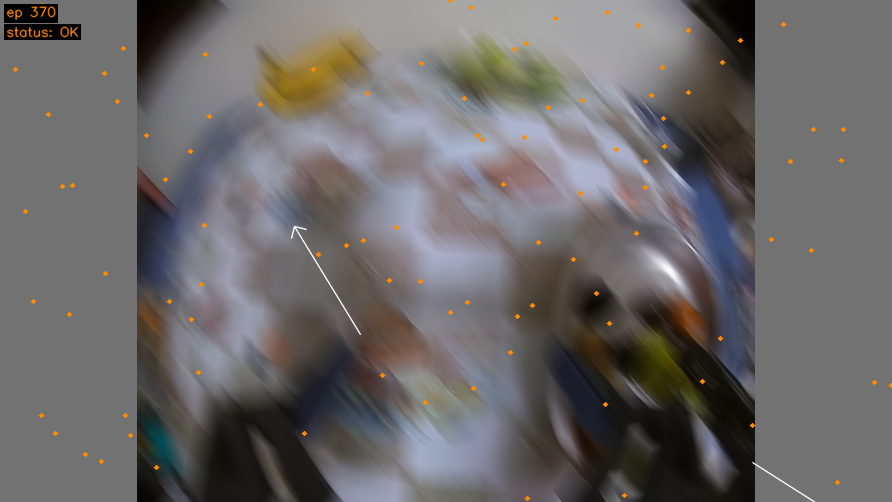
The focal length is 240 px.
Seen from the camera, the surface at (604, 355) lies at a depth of 137 millimeters.
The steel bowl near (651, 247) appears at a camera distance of 166 millimeters.
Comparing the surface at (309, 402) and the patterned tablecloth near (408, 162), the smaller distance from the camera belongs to the surface at (309, 402).
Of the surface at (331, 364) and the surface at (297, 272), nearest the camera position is the surface at (331, 364).
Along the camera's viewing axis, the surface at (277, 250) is 189 millimeters out.
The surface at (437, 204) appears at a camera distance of 196 millimeters.
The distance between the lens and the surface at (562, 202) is 194 millimeters.
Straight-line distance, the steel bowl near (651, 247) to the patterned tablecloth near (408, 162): 252 millimeters.
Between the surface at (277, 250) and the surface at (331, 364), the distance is 172 millimeters.
